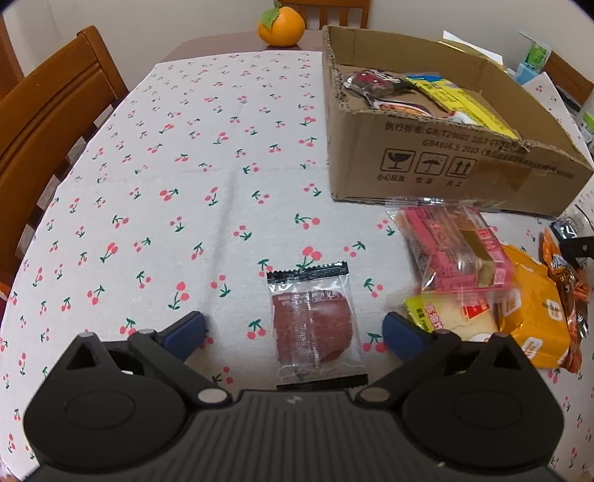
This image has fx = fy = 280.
Making a collage where they overlap and the real depth order is kept, which of the orange at [287, 29] or the red round snack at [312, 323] goes in front?
Answer: the red round snack
With two side-by-side cameras at this spot, which would have the bigger pixel offset between views: the red round snack or the orange at [287, 29]?
Answer: the red round snack
Scanning sideways across the image, starting from which edge, right or left, would the yellow packet at [529, 303] turn up sooner?
Answer: right
To look directly at the yellow packet at [529, 303], should a person facing the camera head-on turn right or left?
Answer: left
